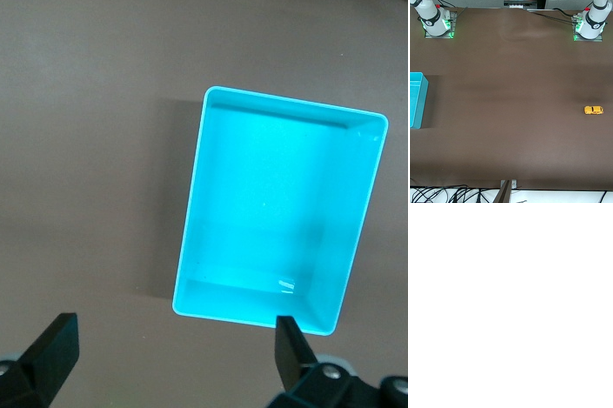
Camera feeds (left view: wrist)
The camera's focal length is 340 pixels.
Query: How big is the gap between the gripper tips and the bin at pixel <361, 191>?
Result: around 38.0 centimeters
